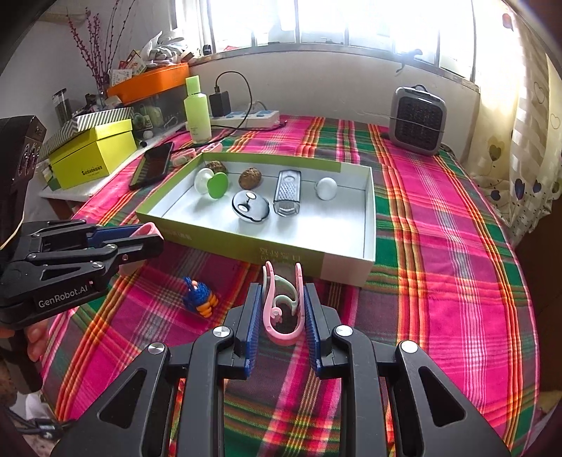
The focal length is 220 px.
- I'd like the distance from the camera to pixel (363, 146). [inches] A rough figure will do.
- 15 in
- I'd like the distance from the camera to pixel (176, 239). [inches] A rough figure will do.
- 8 in
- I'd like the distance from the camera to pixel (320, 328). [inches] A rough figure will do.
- 3 in
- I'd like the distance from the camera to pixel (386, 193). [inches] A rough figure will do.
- 10 in
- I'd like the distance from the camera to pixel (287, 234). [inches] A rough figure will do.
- 8 in
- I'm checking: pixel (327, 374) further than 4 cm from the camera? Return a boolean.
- True
